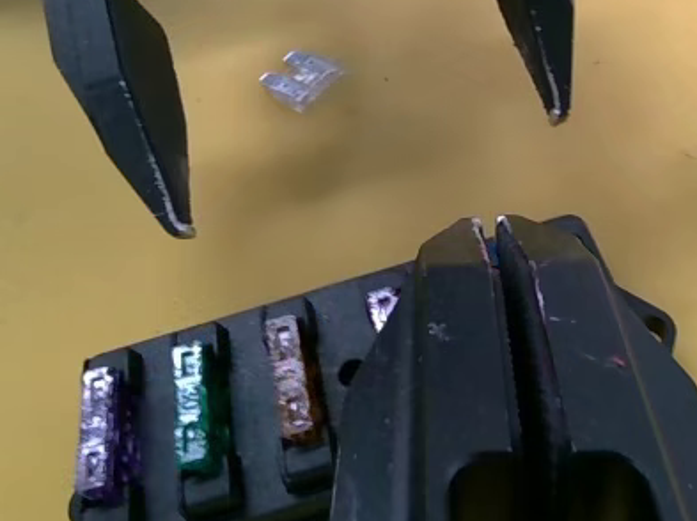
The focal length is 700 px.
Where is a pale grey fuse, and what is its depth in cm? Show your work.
Location: (300, 78)
Edge pixels: (277, 98), (324, 56)
Span in pixels = sqrt((324 - 277)^2 + (98 - 56)^2) = 63 px
Physical span ≈ 1.7 cm
Depth = focal length * physical span / span in pixels = 700 * 1.7 / 63 = 18.9 cm
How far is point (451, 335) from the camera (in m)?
0.067
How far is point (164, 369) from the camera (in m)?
0.119
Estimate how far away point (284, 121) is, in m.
0.182
